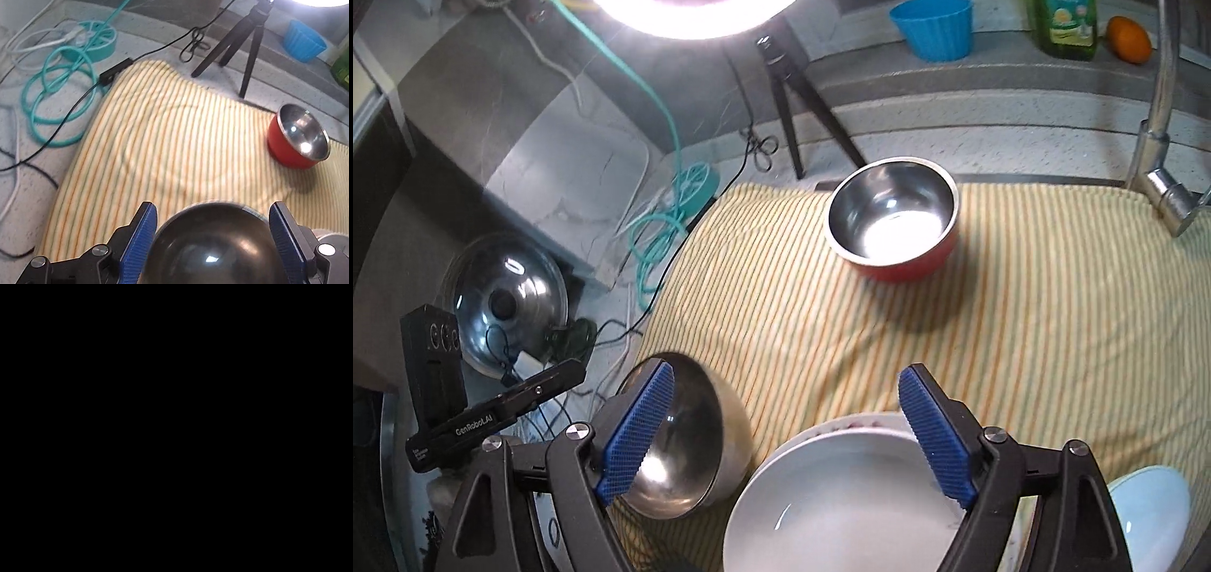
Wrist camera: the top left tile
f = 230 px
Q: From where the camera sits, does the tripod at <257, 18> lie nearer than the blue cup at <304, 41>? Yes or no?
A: Yes.
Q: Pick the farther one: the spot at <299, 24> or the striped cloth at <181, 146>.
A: The spot at <299, 24>.
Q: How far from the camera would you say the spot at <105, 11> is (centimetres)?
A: ~43.0 centimeters.
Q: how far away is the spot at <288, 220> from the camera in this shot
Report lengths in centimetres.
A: ~8.9 centimeters.
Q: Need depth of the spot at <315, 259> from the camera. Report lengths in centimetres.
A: ~6.2 centimeters.
